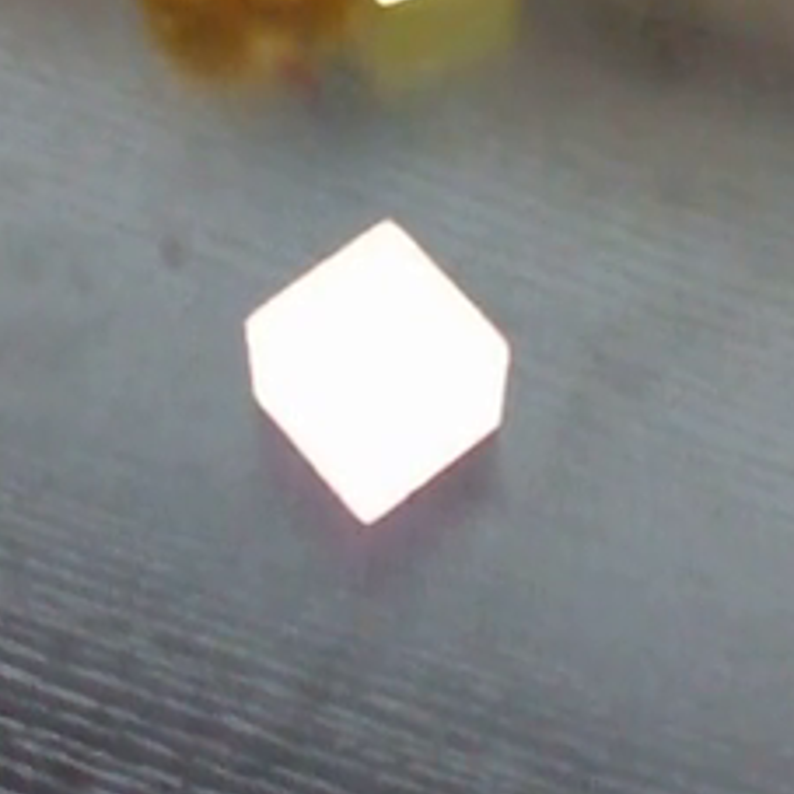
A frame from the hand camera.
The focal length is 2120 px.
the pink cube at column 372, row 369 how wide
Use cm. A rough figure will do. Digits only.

5

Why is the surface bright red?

It isn't red; it's grey.

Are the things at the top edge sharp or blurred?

They are blurred.

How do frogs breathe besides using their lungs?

Frogs can also breathe through their moist skin.

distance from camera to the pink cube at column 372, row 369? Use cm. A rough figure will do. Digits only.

40

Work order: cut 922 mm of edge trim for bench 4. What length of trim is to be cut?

922 mm

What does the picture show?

A bright, overexposed block-shaped object sits on a grey, streaked surface, with blurry amber and yellow-green things behind it.

